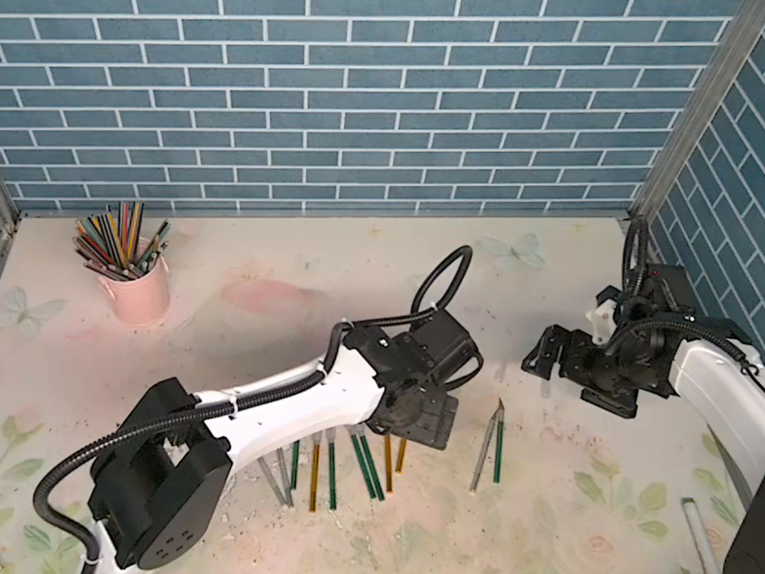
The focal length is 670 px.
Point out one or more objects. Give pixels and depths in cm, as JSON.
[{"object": "silver carving knife capped", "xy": [477, 473], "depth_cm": 91.9}, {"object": "pink metal pencil cup", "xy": [143, 300], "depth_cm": 102.4}, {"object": "coloured pencils bundle", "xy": [109, 240], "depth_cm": 100.0}]
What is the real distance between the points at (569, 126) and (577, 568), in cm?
69.2
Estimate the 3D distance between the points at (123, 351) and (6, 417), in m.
0.189
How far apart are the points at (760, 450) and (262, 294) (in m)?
0.757
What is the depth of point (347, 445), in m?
0.949
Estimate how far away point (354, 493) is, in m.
0.903
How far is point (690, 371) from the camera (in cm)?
60.3
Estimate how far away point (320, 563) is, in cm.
84.5
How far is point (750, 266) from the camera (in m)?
0.988
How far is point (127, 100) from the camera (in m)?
1.083
